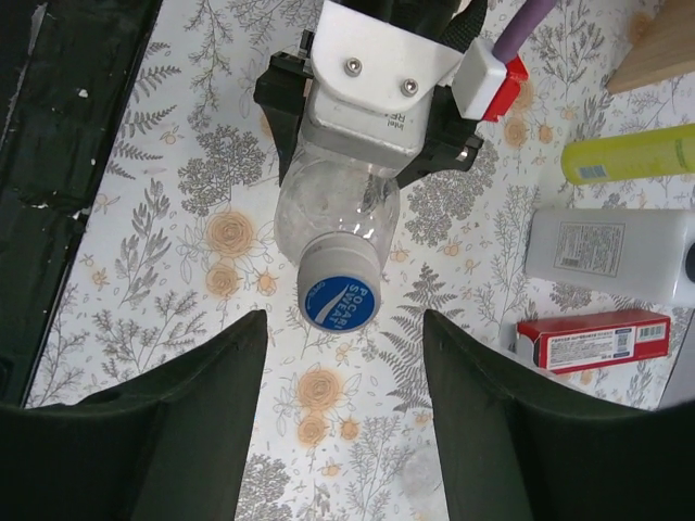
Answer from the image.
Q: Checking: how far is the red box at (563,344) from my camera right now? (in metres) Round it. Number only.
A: 0.45
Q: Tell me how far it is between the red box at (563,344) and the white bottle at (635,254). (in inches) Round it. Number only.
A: 6
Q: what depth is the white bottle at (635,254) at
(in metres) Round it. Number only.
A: 0.34
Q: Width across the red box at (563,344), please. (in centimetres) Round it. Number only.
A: 6
